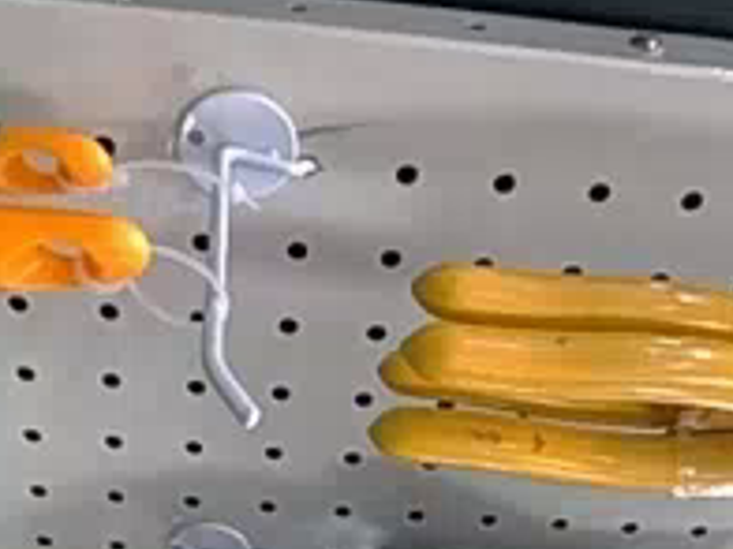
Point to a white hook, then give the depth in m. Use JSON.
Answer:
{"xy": [237, 158], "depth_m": 0.222}

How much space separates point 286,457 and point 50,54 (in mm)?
163

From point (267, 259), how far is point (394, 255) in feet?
0.131

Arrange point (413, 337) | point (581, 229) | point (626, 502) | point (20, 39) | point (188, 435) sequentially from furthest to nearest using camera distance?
point (626, 502) > point (188, 435) > point (581, 229) > point (20, 39) > point (413, 337)

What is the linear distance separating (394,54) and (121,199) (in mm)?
90

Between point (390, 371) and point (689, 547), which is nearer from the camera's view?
point (390, 371)

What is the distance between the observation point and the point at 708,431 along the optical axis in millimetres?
184

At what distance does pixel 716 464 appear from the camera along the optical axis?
0.594 feet

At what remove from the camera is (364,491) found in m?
0.309

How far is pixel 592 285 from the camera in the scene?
0.158 meters

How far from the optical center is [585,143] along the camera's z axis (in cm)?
23.7

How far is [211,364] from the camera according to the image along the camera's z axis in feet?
0.504

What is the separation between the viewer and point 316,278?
0.837 feet

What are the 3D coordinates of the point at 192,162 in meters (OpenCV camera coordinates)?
(-0.050, -0.032, 0.227)

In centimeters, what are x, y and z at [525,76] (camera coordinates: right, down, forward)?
(4.3, -5.4, 22.5)

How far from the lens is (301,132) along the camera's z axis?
0.228m

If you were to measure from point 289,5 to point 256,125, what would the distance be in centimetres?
3.4

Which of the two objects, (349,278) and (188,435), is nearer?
(349,278)
